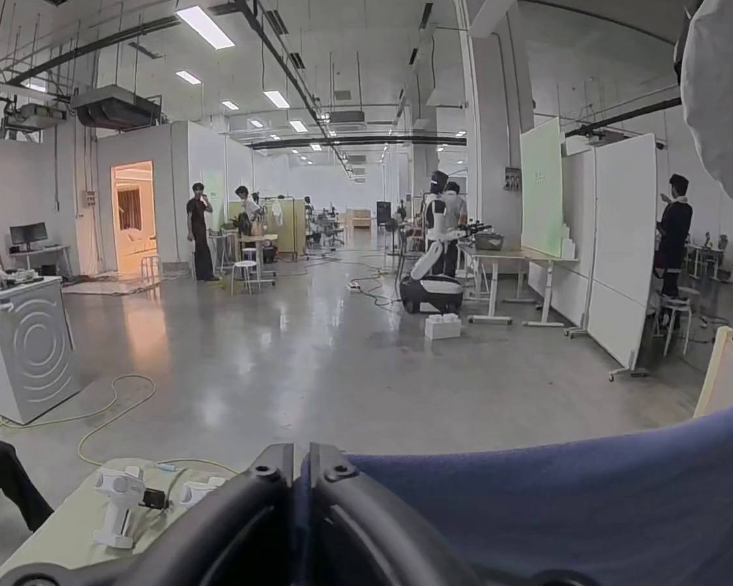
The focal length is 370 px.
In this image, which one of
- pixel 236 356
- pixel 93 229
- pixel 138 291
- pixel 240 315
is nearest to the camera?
pixel 236 356

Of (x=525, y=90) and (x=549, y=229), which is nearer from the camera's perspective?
(x=549, y=229)

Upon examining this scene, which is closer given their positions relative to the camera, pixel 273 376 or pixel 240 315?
pixel 273 376

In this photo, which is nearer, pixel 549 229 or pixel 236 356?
pixel 236 356

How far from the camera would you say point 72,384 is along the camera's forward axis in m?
1.90

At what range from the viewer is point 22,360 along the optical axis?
1.48 m

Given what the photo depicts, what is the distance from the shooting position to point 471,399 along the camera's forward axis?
92.06 inches

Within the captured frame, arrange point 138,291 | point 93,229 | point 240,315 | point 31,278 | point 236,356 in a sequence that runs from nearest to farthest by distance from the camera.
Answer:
point 31,278
point 236,356
point 240,315
point 138,291
point 93,229

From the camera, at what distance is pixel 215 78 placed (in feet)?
20.37

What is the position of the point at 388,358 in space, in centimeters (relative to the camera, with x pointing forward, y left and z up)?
(300.8, -18.8, -53.3)

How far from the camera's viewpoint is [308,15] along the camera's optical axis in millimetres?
5324

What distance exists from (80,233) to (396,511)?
766.8cm

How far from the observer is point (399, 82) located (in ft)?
22.42

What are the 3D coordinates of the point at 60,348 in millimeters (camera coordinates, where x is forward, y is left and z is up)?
(1801, 1958, -375)

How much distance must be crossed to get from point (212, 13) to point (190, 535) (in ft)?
15.29

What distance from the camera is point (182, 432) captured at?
1.80m

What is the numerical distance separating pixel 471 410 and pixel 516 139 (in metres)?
4.82

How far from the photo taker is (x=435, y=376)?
2672 millimetres

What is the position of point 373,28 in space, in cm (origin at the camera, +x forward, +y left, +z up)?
(566.6, -32.4, 483.4)

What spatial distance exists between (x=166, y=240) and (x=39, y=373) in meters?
5.29

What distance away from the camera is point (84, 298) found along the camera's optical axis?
4649mm

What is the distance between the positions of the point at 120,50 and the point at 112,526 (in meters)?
7.38

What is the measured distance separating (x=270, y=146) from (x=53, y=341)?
584.8 centimetres
